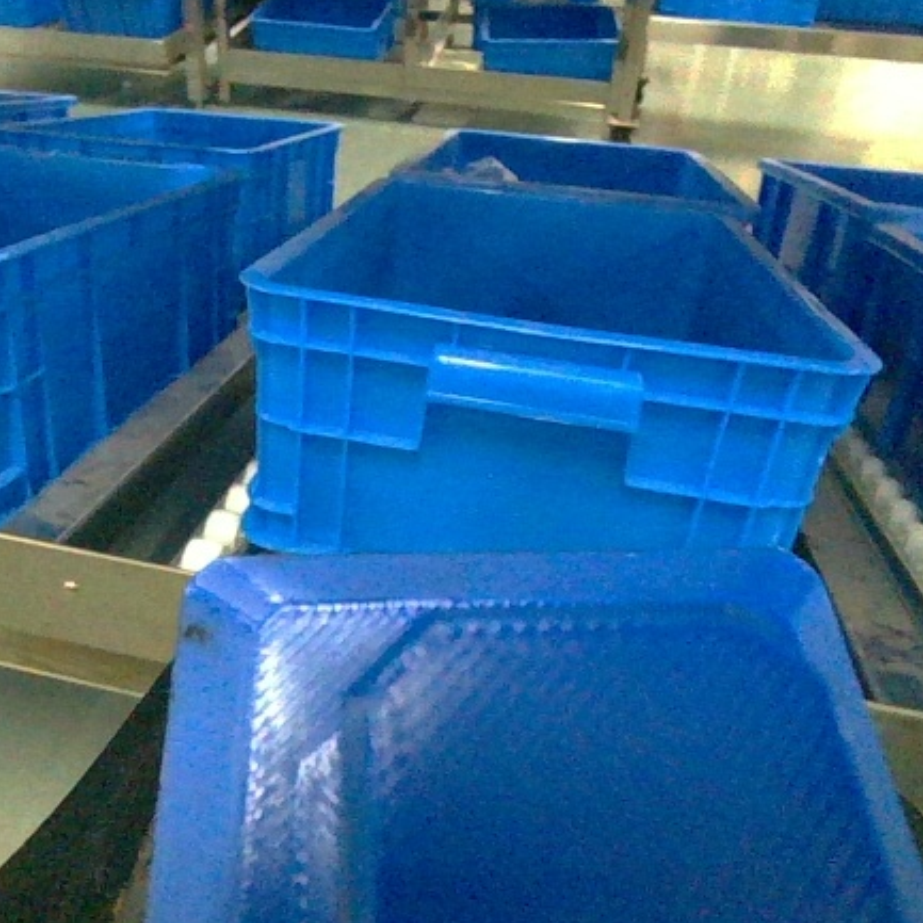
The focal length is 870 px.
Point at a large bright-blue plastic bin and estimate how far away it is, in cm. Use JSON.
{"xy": [568, 371], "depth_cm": 41.0}
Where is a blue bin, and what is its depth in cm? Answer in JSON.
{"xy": [649, 173], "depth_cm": 118.1}
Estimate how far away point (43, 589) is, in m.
0.48
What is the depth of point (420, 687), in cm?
7.6
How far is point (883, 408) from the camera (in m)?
0.70
